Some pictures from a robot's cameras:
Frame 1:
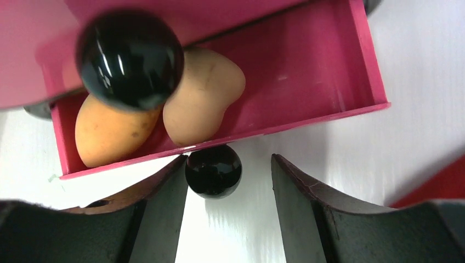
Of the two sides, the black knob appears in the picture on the left.
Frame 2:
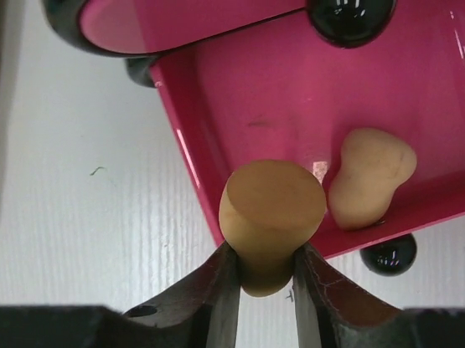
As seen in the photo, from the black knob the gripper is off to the left.
